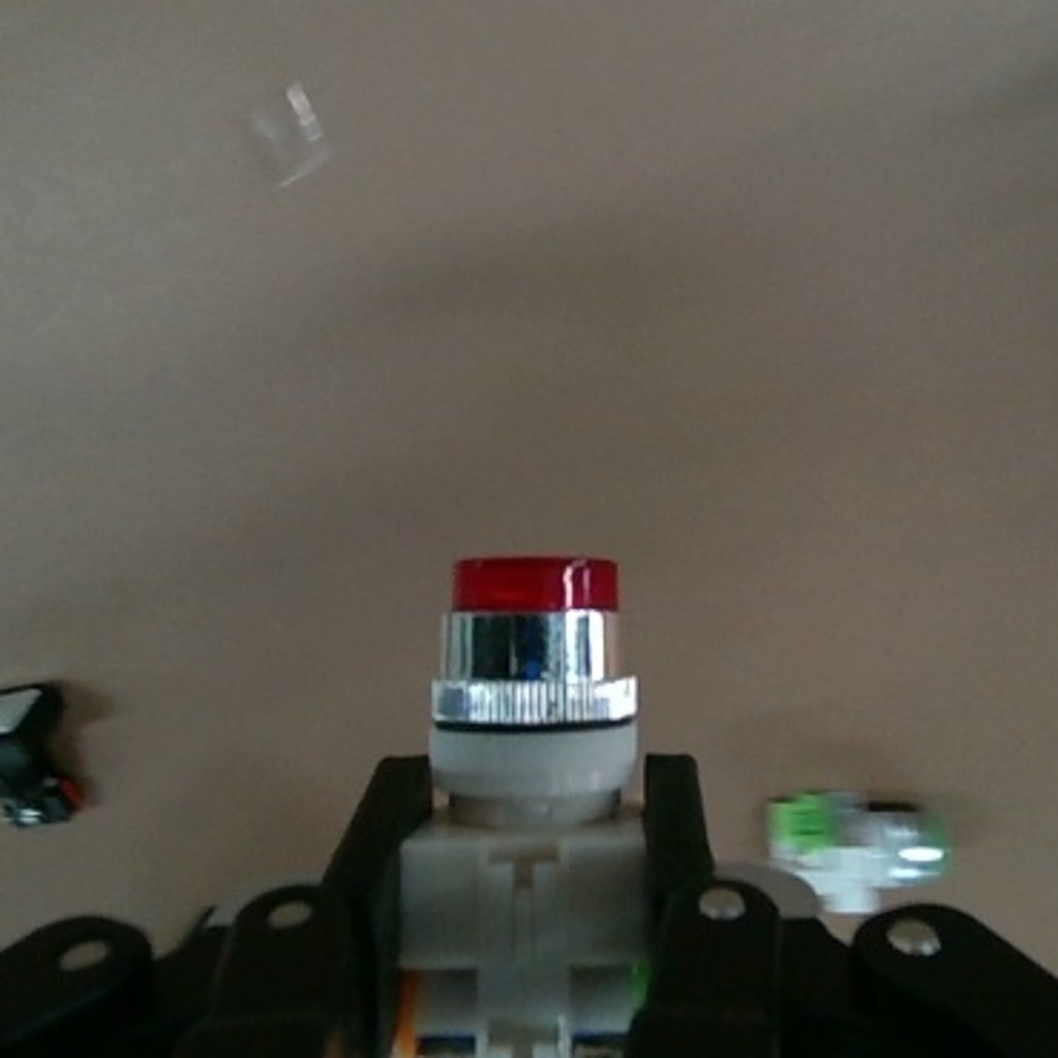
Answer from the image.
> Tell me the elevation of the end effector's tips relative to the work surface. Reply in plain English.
The tool tip's height over the work surface is 25.4 cm.
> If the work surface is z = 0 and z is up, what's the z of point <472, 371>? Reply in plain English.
Point <472, 371> is 0.0 cm above the work surface.
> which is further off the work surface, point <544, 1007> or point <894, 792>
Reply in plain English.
The one that's higher is point <544, 1007>.
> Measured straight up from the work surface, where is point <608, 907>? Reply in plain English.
Measured up from the work surface, point <608, 907> is at 28.1 cm.
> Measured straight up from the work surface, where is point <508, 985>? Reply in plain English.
Measured up from the work surface, point <508, 985> is at 28.5 cm.
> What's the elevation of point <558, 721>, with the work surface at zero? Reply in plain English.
Measured up from the work surface, point <558, 721> is at 26.5 cm.
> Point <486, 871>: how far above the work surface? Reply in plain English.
Relative to the work surface, the height of point <486, 871> is 28.0 cm.
